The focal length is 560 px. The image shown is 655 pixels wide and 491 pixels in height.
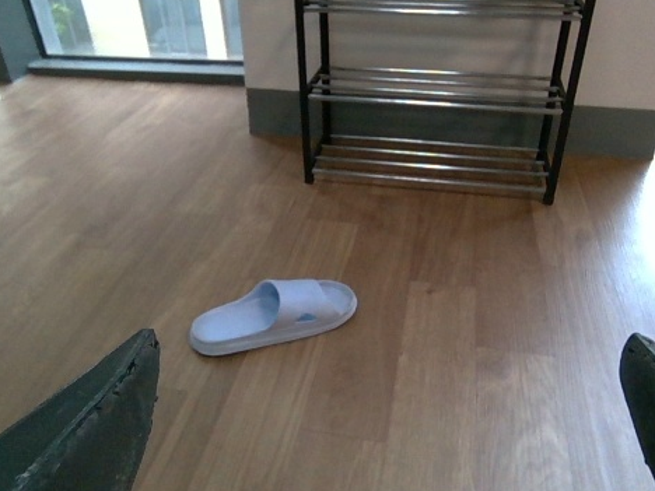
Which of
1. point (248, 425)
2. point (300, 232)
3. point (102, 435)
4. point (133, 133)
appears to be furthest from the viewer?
point (133, 133)

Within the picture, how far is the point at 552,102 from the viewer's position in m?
1.17

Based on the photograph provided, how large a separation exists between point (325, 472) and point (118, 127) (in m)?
1.15

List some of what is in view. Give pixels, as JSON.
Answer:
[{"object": "grey skirting", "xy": [275, 111]}]

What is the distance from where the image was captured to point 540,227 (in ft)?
3.40

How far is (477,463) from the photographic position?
25.41 inches

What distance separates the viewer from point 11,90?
1.74 meters

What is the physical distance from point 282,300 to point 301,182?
0.45 metres

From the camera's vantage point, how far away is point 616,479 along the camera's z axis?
0.62 meters

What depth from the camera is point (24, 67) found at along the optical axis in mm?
1802

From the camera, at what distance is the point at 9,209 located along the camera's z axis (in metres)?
1.15

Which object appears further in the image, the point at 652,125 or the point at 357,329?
the point at 652,125

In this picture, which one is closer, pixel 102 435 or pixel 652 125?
pixel 102 435

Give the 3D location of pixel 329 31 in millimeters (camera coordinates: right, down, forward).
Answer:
(5, -482, 1234)

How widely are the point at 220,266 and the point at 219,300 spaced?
0.09 metres

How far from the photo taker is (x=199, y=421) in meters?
0.71

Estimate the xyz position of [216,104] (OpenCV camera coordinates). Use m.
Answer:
(-0.322, -0.410, 1.610)

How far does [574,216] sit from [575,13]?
0.37 meters
